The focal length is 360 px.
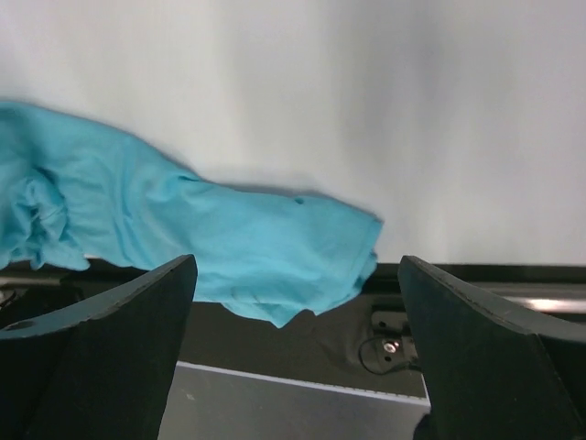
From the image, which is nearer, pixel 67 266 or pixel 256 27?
pixel 256 27

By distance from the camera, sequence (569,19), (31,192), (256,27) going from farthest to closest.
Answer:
1. (31,192)
2. (256,27)
3. (569,19)

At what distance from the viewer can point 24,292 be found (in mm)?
526

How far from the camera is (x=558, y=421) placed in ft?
0.180

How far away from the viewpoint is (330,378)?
38.9 cm

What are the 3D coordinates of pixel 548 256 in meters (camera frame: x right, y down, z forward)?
(0.180, 0.024, 0.255)

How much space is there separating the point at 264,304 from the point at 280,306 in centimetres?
1.7

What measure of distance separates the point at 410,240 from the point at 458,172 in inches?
2.60

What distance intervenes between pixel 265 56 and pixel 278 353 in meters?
0.305

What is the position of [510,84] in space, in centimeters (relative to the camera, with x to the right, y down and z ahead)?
(13.2, -8.5, 21.8)

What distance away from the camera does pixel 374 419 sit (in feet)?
1.238

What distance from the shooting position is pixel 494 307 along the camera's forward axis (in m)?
0.079

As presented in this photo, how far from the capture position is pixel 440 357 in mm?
98

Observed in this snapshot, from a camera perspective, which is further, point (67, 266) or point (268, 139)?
point (67, 266)

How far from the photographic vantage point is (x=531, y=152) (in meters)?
0.231

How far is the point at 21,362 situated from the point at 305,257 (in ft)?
0.886

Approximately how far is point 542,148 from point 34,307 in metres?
0.633

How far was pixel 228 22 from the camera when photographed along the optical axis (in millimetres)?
264

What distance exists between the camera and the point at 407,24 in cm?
22.4

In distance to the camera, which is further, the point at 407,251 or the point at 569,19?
the point at 407,251

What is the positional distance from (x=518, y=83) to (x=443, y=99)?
4.3 centimetres

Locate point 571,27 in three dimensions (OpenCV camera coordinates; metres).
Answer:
(0.152, -0.108, 0.197)

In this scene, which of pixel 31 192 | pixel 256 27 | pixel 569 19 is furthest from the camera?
pixel 31 192
